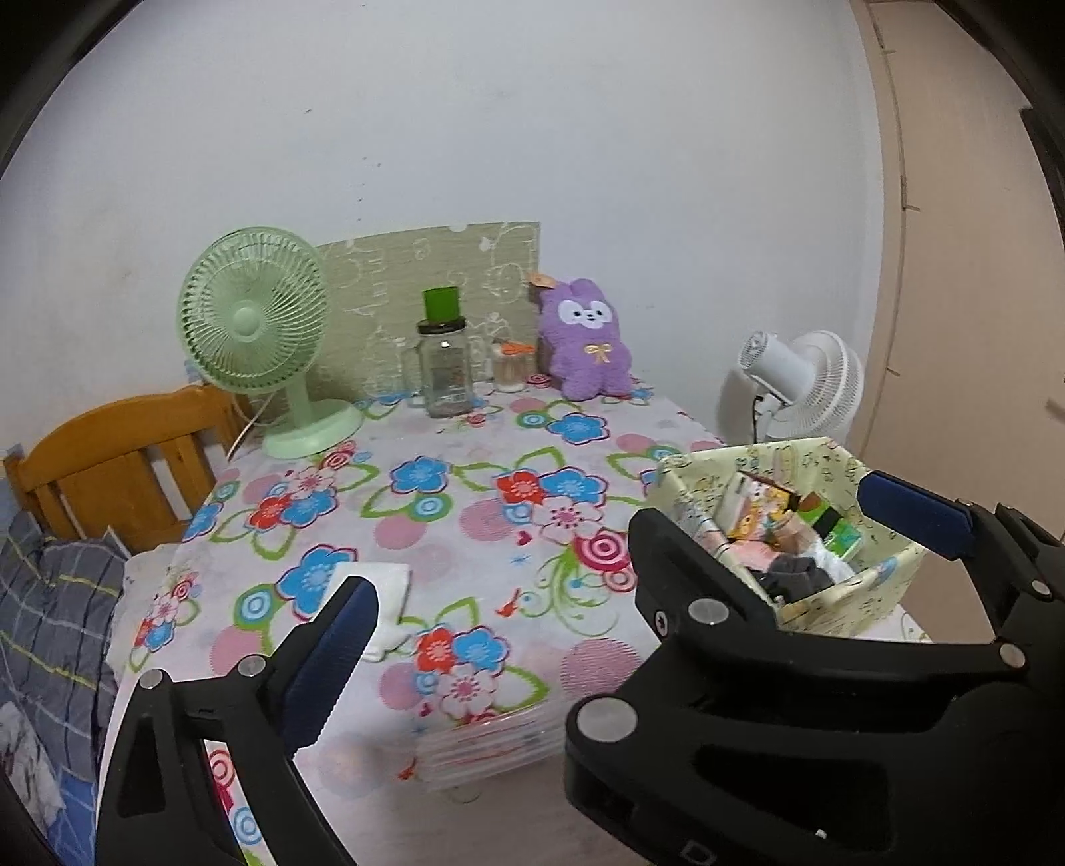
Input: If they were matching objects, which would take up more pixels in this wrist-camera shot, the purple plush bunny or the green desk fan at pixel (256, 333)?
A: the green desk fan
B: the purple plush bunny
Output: A
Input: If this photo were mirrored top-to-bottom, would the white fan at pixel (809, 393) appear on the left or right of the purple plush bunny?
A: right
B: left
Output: A
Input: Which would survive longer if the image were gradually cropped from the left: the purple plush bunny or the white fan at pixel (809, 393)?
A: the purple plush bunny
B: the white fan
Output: B
